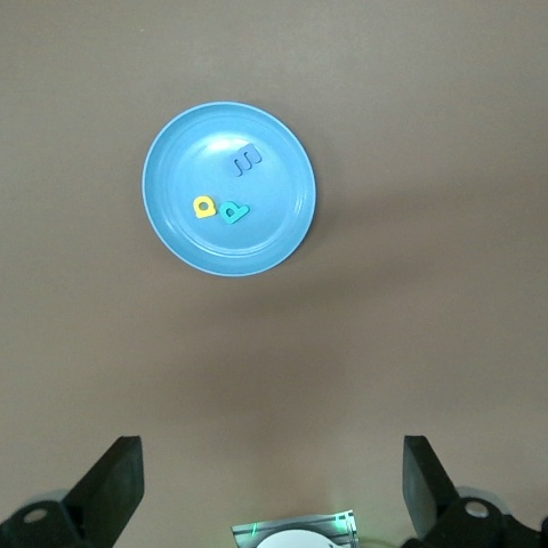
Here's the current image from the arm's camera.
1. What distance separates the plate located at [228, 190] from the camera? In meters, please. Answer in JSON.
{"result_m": 0.519}
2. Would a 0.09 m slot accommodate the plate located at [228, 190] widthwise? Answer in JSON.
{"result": false}
